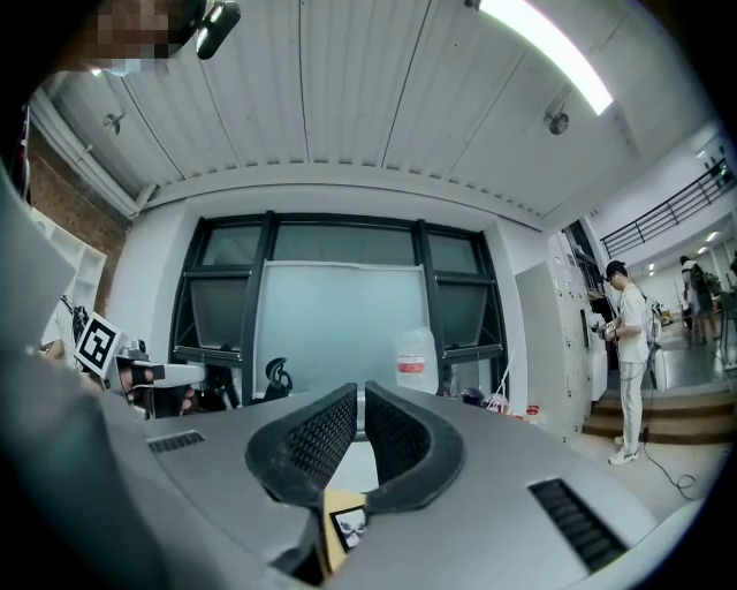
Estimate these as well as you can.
What's the distance from my viewpoint to the surface at 437,169?
Answer:
1.51 metres
How far are the surface at 335,332 and the surface at 232,314 from each other?
Answer:
1.06 metres
From the viewpoint of this shot, is the surface at 232,314 under 0.6 metres away?
Answer:
No
